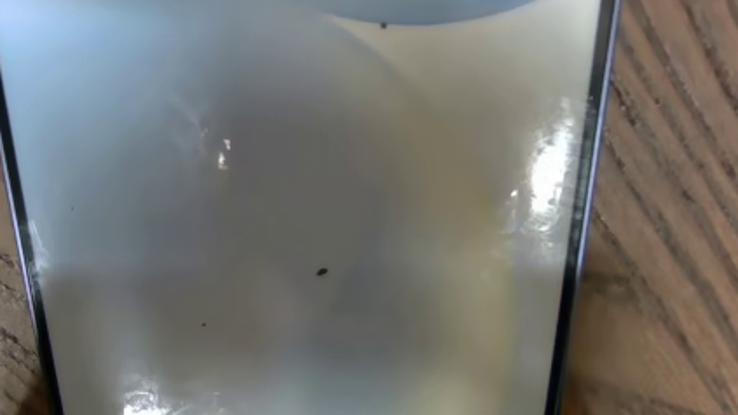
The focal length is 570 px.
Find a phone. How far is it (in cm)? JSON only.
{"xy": [299, 126], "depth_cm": 7.9}
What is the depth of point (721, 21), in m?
0.076
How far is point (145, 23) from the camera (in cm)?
7.4
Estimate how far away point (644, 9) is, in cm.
7.6
